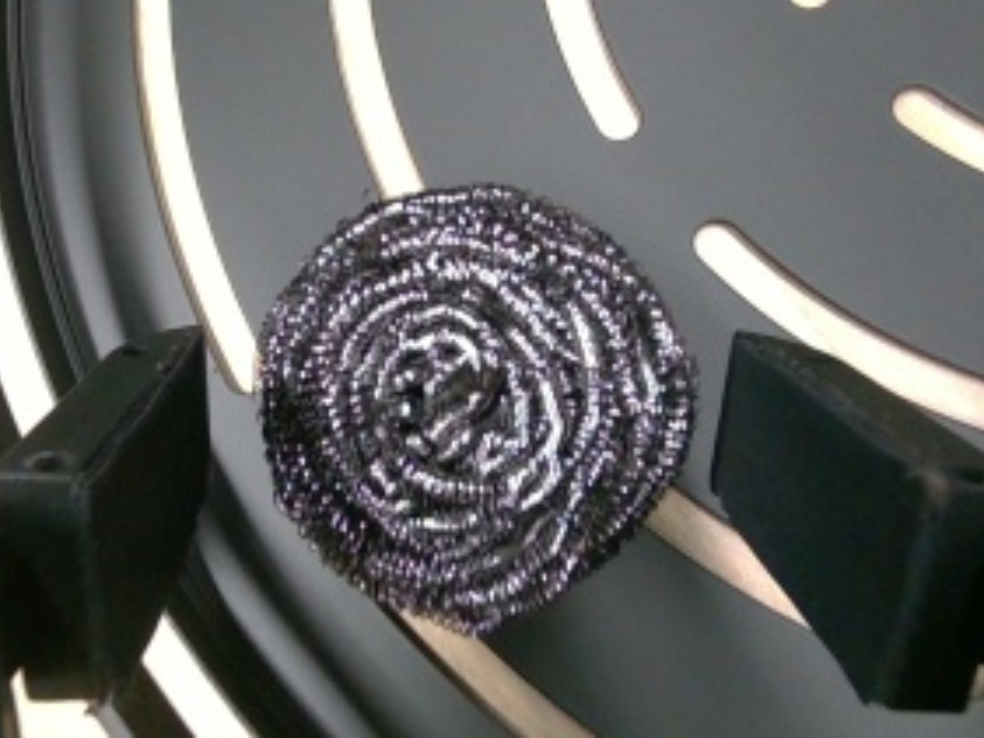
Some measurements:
Query: How wide is the scourer seen at (481, 400), so I know how far to open the claw?
1) 5.6 centimetres
2) 10.1 centimetres
Result: 1) 5.6 centimetres
